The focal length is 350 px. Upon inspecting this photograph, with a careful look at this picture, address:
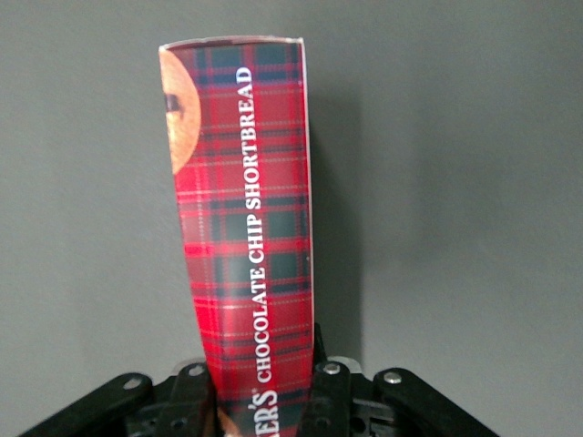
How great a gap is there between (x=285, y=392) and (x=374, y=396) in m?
0.029

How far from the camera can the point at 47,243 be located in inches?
7.80

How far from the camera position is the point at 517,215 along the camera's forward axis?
182mm

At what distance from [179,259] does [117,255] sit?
36 mm

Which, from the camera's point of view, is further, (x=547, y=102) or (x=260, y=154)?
(x=547, y=102)

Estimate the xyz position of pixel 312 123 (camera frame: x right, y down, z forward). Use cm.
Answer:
(0.9, -5.1, 17.9)

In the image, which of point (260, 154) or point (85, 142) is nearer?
point (260, 154)

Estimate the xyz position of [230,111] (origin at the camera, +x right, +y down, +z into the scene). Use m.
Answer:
(-0.018, -0.032, 0.100)

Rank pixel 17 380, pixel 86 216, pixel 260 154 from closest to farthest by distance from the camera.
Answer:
pixel 260 154, pixel 86 216, pixel 17 380

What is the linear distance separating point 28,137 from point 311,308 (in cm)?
18.0

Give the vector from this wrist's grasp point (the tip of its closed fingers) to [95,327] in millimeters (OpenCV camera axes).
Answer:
(-105, 9, 43)

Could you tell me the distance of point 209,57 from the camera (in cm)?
9.6

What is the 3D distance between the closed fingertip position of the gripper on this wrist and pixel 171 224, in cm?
8.1

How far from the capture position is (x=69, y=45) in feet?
0.584

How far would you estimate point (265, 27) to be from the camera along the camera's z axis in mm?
172

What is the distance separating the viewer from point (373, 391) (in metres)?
0.108

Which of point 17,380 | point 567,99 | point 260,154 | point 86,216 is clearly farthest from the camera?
point 17,380

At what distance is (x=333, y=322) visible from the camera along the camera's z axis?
19.6 centimetres

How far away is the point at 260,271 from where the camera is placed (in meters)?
0.108

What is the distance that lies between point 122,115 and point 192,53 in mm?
108

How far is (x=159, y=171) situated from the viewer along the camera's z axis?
18.7cm

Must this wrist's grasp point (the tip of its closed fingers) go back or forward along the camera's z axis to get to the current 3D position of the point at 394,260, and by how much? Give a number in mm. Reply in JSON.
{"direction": "forward", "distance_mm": 25}

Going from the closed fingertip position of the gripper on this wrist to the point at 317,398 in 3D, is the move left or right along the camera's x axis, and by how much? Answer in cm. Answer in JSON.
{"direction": "right", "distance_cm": 1.8}

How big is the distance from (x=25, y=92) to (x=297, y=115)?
0.167 m

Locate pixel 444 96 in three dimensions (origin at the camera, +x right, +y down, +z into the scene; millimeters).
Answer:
(74, -62, 173)

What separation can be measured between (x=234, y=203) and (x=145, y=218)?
0.358ft

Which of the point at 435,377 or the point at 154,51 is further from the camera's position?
the point at 435,377
